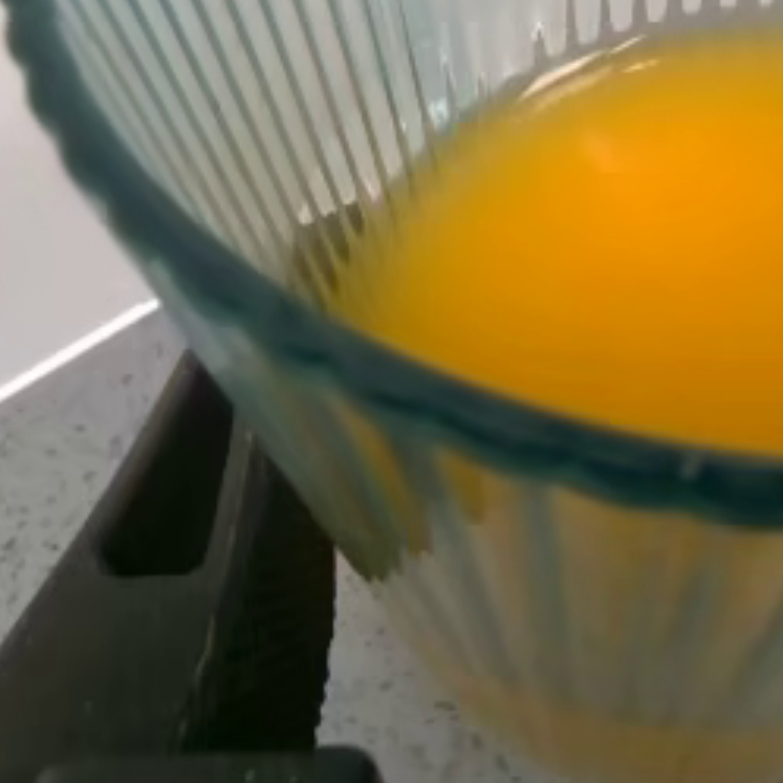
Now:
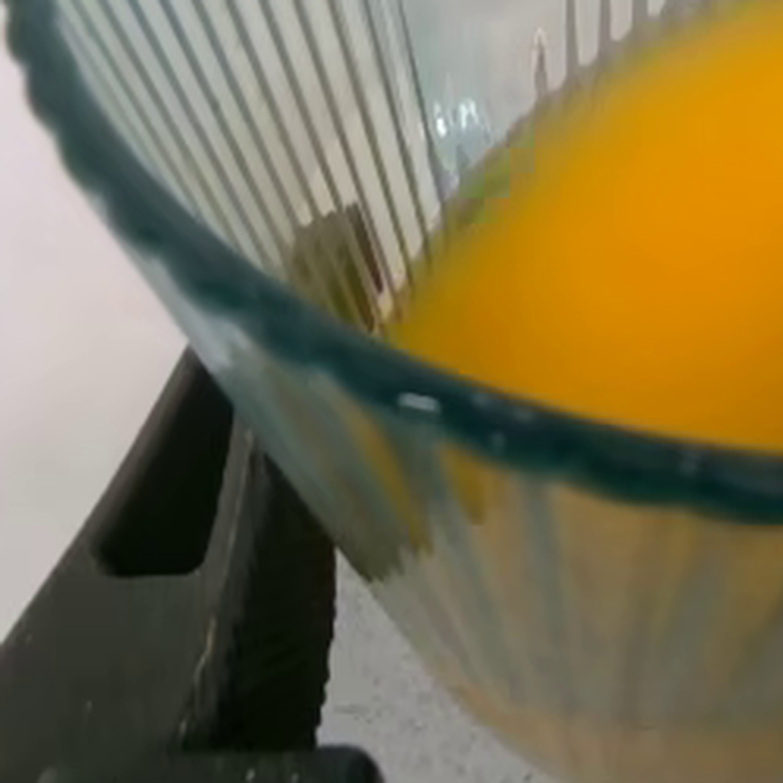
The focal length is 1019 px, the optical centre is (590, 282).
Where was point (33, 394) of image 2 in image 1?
out of view
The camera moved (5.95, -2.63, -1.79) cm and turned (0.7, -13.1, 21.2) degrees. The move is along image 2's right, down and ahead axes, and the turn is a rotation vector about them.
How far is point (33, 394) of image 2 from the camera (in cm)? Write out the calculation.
Same point in image 1: out of view, so can't triangulate
Depth by eye ≈ 31.9 cm
